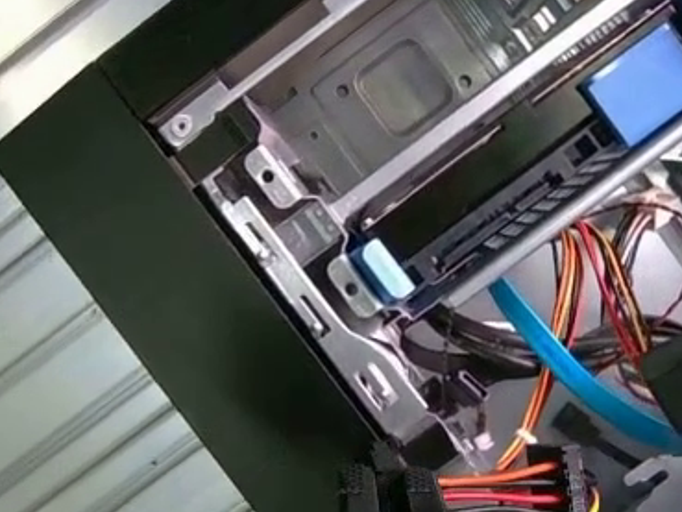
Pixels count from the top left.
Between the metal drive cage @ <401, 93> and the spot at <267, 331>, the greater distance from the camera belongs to the metal drive cage @ <401, 93>.
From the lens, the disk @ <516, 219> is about 197 millimeters away.
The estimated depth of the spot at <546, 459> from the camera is 180 millimeters.
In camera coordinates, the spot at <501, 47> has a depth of 336 millimeters.
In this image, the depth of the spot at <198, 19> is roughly 172 millimeters.
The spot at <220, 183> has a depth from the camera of 184 millimeters.
